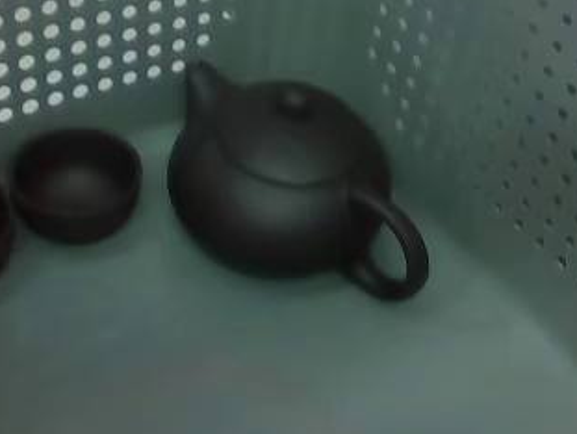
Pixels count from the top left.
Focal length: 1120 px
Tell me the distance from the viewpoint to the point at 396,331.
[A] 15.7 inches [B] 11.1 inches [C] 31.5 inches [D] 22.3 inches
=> [A]
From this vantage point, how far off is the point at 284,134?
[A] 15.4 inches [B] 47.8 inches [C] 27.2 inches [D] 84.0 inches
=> [A]
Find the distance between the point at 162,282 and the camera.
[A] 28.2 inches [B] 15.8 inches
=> [B]
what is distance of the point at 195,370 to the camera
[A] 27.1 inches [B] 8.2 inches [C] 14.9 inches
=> [C]
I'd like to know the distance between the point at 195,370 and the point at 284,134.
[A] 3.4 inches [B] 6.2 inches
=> [A]
